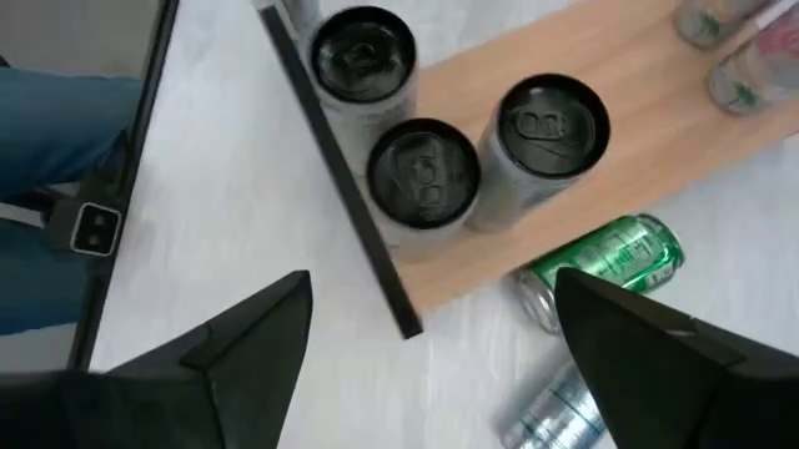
In the left-right direction, the silver can seen at (544, 137) is displaced from the claw by 5.9 centimeters right.
The gap between the jaw tips and the green can seen at (628, 253) is about 26.6 centimeters.
The separation between the fingertips and the black-topped white can seen at (422, 167) measures 8.7 centimeters.
